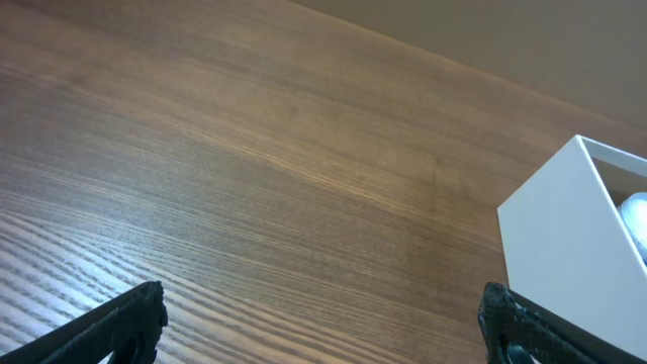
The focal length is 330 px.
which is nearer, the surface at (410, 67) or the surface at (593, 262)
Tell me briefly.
Pretty sure it's the surface at (593, 262).
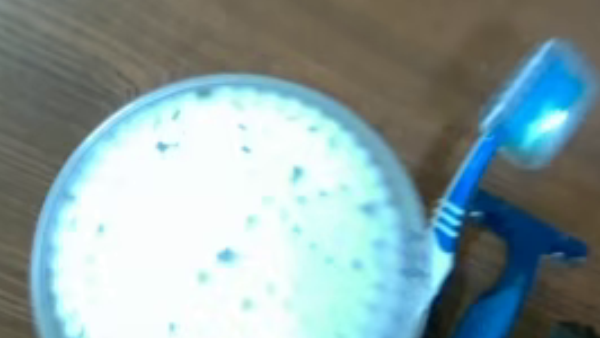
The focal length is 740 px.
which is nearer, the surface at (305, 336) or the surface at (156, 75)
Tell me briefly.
Pretty sure it's the surface at (305, 336).
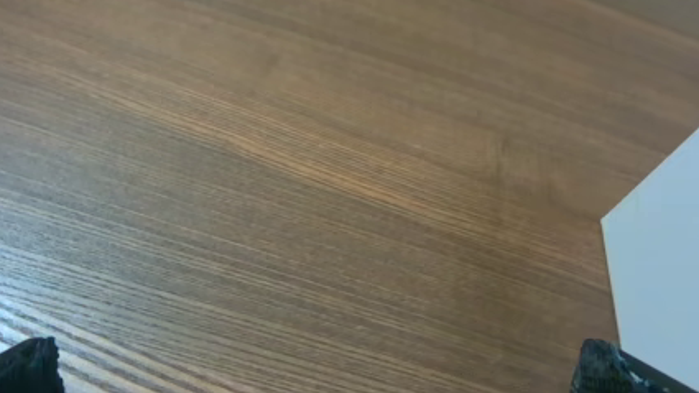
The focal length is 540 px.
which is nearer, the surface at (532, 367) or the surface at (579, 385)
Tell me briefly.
Pretty sure it's the surface at (579, 385).
